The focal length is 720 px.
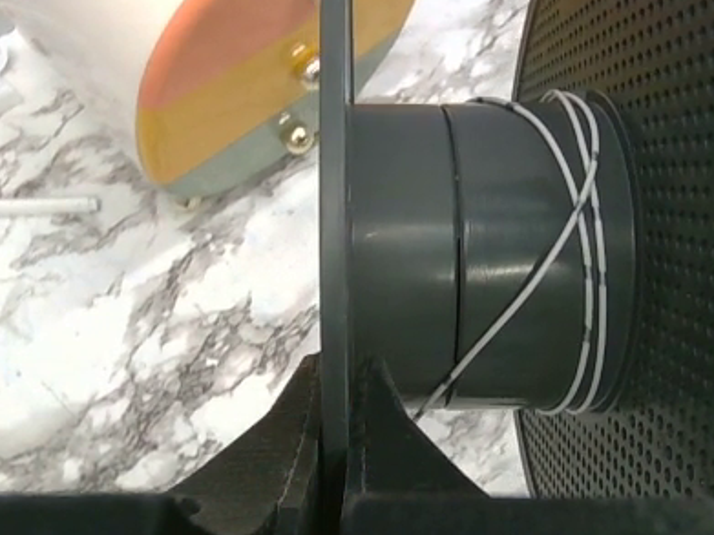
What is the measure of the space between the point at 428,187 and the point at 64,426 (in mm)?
399

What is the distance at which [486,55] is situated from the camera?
648mm

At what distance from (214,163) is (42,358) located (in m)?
0.176

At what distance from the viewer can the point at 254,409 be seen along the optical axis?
500 millimetres

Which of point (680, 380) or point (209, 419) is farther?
point (209, 419)

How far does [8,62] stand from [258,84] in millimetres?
252

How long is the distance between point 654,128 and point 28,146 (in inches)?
19.44

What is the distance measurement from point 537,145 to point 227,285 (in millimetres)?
393

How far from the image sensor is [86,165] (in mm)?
539

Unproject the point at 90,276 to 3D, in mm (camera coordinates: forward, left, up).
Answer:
(511, 188, -7)

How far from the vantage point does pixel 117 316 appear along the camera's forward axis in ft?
1.656

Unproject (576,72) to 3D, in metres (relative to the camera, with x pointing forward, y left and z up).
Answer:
(0.198, -0.061, 0.054)

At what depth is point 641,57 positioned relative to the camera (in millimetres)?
164

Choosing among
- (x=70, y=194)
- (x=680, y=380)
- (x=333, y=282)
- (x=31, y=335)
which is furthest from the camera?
(x=70, y=194)

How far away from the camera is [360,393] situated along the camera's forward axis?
118 millimetres

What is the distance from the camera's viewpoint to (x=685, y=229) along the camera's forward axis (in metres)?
0.141

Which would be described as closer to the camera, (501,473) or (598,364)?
(598,364)

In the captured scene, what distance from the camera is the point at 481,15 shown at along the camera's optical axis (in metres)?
0.664

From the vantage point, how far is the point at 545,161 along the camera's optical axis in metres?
0.159

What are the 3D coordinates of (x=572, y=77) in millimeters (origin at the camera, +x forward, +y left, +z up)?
(199, -60, 53)

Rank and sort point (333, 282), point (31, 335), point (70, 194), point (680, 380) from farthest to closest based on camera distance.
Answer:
point (70, 194), point (31, 335), point (680, 380), point (333, 282)

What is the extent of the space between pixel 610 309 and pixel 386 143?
62 millimetres

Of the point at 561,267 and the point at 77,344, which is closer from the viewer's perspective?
the point at 561,267
